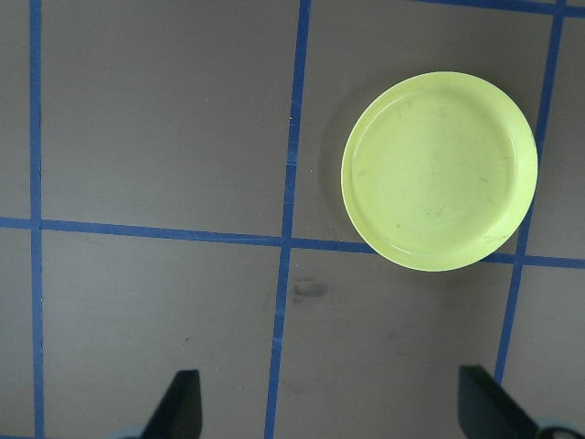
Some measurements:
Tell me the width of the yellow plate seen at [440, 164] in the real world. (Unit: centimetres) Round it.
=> I'd put it at 19 centimetres.
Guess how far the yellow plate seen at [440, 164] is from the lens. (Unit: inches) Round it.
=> 16 inches.
